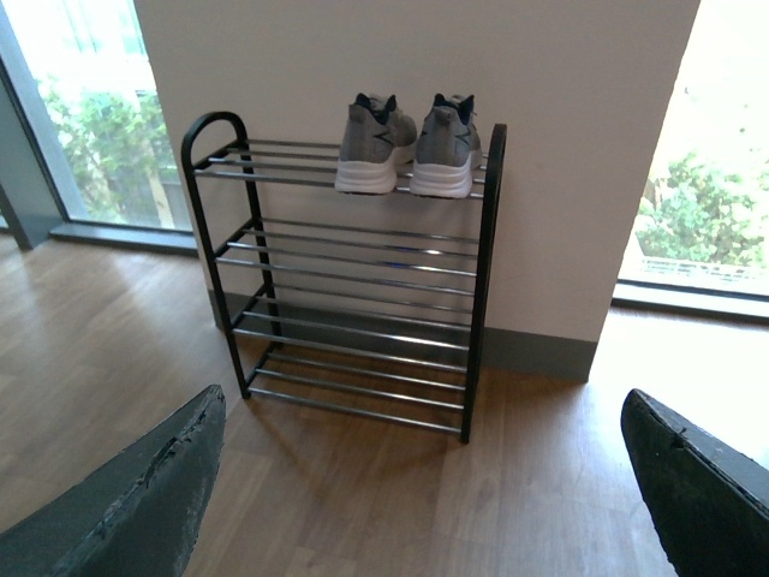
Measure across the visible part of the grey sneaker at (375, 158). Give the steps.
True size ≈ 13.2 cm
Opposite edges: (370, 193), (385, 100)
Apparent size = √((385 − 370)² + (193 − 100)²) = 94 px
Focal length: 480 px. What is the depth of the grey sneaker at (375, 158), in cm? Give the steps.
Distance = focal length × true size ÷ apparent size = 480 × 13.2 ÷ 94 = 67.4 cm
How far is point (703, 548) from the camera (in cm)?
7.7
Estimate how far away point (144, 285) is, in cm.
145.7
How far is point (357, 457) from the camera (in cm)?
89.2
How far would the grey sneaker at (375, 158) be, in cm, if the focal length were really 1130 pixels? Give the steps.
Distance = focal length × true size ÷ apparent size = 1130 × 13.2 ÷ 94 = 158.7 cm
